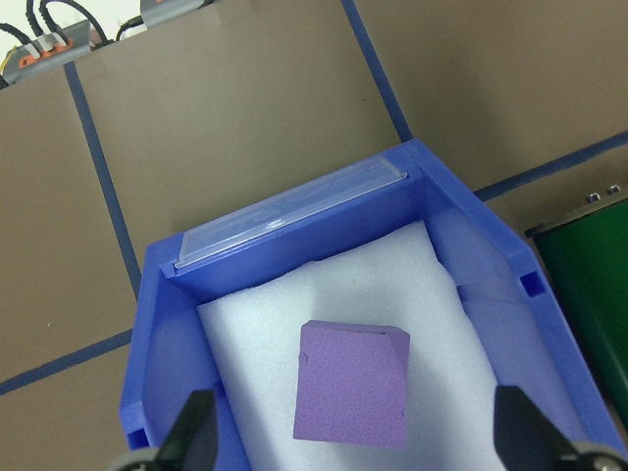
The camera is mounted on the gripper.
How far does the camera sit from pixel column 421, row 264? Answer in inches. 11.6 inches
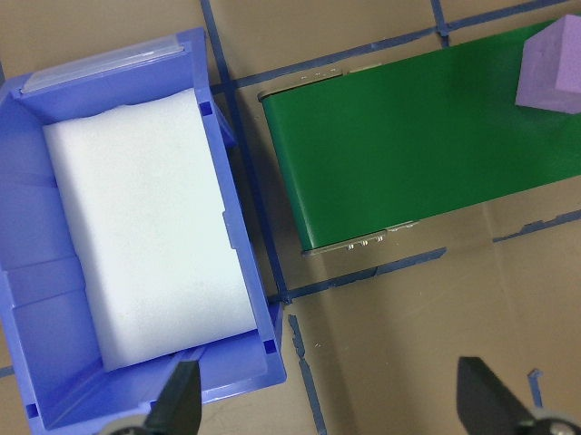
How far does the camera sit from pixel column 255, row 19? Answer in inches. 18.0 inches
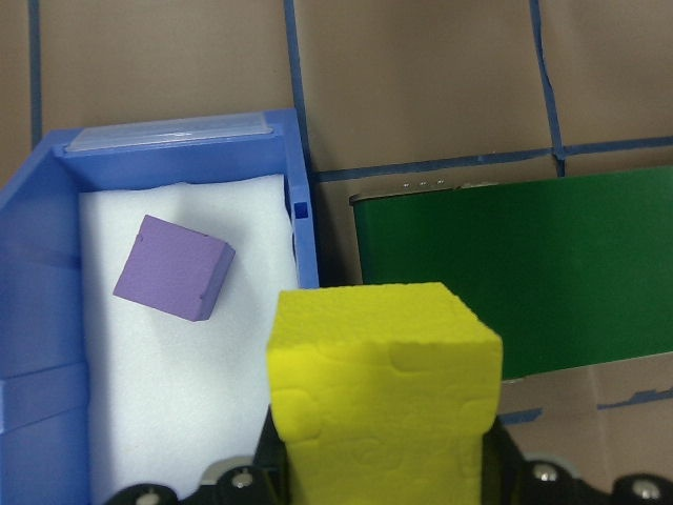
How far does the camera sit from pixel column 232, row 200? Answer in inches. 15.3 inches
